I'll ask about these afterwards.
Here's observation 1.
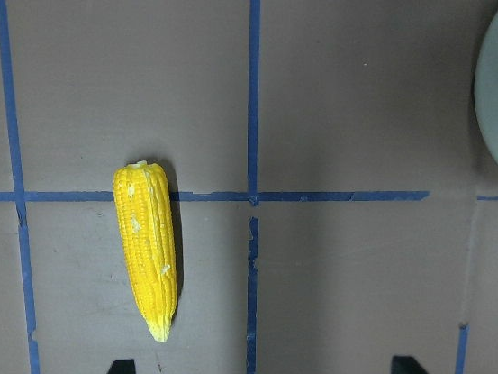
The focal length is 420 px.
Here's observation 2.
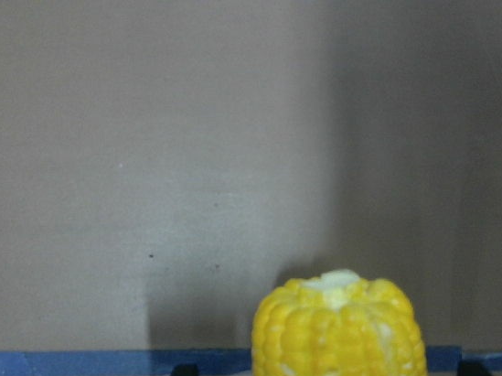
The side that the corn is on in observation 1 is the left.
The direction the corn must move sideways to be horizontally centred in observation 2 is left.
